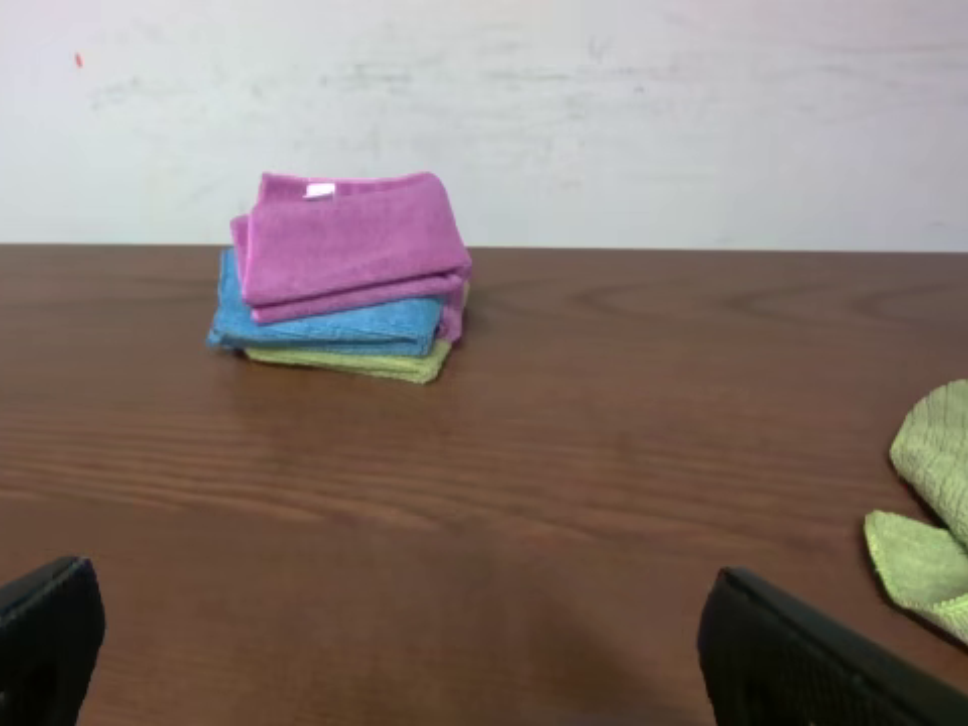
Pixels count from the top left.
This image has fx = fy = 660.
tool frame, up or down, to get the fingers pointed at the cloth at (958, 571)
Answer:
Down.
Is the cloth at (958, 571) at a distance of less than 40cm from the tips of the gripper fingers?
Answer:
Yes.
